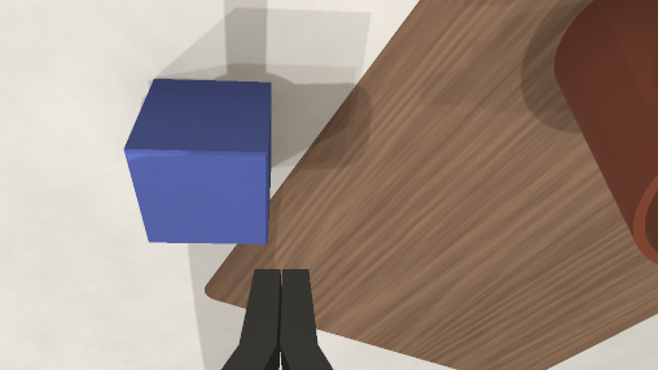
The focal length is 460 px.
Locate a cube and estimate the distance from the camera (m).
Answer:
(204,161), 0.148 m

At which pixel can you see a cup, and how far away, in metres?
[649, 109], 0.128 metres

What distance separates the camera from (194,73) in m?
0.177

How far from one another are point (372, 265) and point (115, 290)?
156mm

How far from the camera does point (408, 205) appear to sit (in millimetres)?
237

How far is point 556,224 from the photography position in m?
0.254

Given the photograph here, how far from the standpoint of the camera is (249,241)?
0.177m

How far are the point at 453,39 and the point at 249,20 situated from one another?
0.254 feet

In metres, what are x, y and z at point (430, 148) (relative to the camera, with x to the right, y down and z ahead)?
(0.046, -0.017, 0.212)

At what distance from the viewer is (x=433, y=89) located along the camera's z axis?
19.0cm

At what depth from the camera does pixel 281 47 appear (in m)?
0.173

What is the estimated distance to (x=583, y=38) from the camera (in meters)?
0.165

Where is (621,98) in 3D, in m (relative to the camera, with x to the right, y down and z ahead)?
(0.085, -0.025, 0.139)

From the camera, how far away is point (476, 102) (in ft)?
0.644
